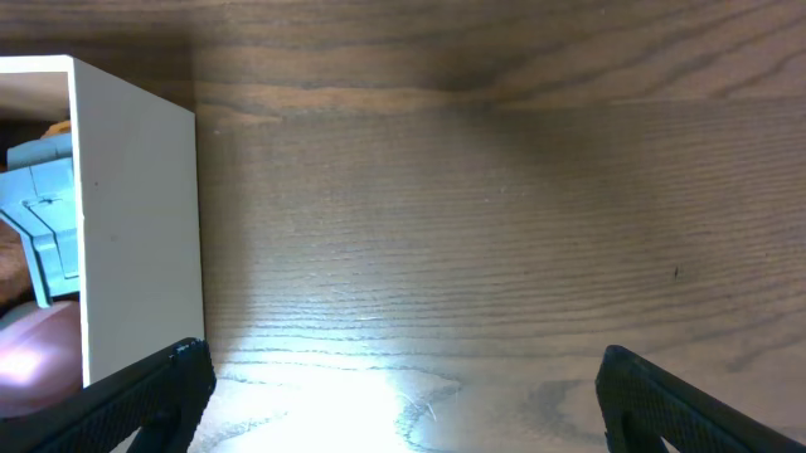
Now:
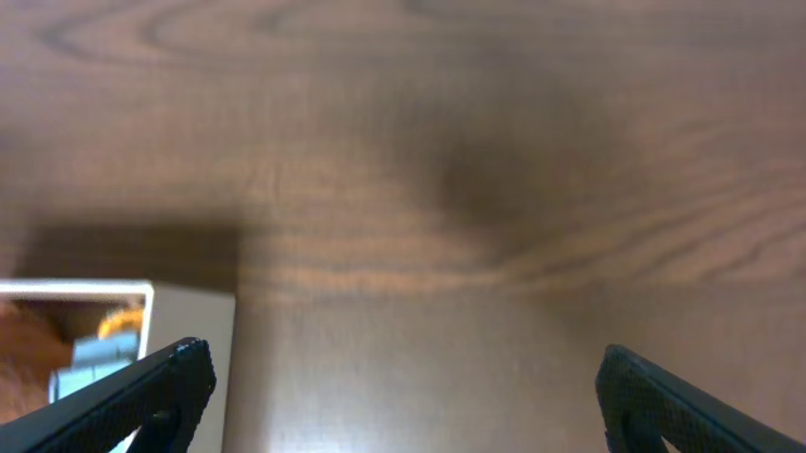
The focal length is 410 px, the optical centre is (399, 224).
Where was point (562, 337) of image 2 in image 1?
[554, 160]
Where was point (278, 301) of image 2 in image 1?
[243, 122]
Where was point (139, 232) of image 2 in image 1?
[69, 42]
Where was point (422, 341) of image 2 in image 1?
[403, 164]
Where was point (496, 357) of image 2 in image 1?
[483, 180]
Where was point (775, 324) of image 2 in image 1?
[781, 145]
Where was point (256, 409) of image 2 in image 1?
[227, 235]
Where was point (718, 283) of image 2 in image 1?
[730, 102]
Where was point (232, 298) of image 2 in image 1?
[191, 115]
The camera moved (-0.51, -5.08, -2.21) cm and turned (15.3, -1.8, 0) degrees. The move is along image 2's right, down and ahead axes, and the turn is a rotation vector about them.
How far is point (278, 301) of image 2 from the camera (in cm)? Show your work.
Same point in image 1: (243, 122)
Lens distortion: small
With the camera's turn undone = (243, 122) rotated by (-15.3, 1.8, 0) degrees = (262, 234)
Disparity in y = 234 − 301 = -67 px
Pixels from centre = 234 − 224 = 10 px
Depth = (focal length × move down − pixels from centre × move ahead) / disparity = (410 × (-5.08) − 10 × (-2.21)) / (-67) = (-2082.8 − (-22.1)) / (-67) = -2060.7 / (-67) = 30.8 cm
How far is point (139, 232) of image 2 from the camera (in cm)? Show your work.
Same point in image 1: (69, 42)
Lens distortion: small
With the camera's turn undone = (69, 42) rotated by (-15.3, 1.8, 0) degrees = (113, 164)
Disparity in y = 164 − 232 = -68 px
Pixels from centre = 164 − 224 = -60 px
Depth = (focal length × move down − pixels from centre × move ahead) / disparity = (410 × (-5.08) − (-60) × (-2.21)) / (-68) = (-2082.8 − 132.6) / (-68) = -2215.4 / (-68) = 32.6 cm
